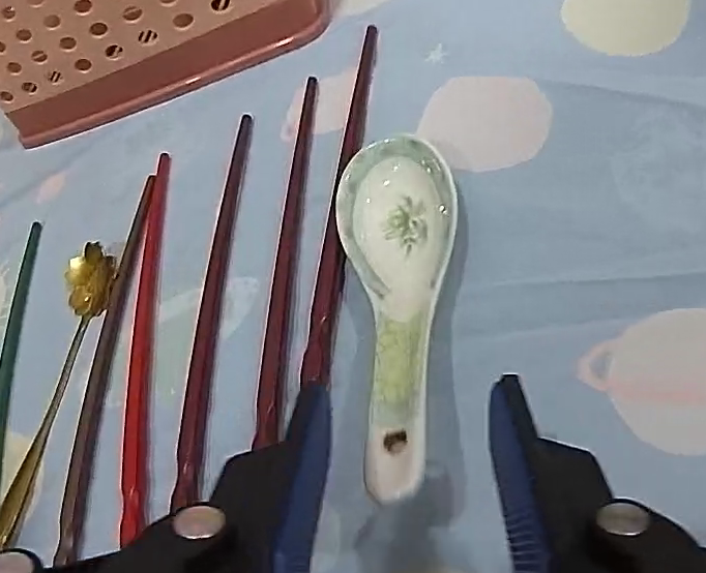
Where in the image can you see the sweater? No sweater in view, so I can't say.
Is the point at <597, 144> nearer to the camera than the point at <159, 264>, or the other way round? The point at <597, 144>.
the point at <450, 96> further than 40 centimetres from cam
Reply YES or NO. NO.
